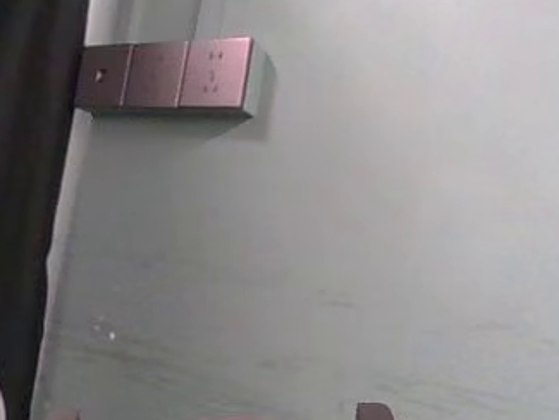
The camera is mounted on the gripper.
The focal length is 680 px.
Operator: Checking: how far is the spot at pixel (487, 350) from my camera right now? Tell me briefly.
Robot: Roughly 26.2 inches from the viewpoint.
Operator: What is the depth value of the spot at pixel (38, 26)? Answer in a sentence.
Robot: That's 33.8 inches.
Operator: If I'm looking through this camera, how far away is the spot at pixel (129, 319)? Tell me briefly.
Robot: 32.8 inches.
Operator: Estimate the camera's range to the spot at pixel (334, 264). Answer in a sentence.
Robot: Its depth is about 29.0 inches.
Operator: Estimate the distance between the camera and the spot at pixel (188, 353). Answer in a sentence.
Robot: The camera is 31.2 inches from the spot at pixel (188, 353).
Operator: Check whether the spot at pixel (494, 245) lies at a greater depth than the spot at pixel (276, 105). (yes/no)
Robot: no
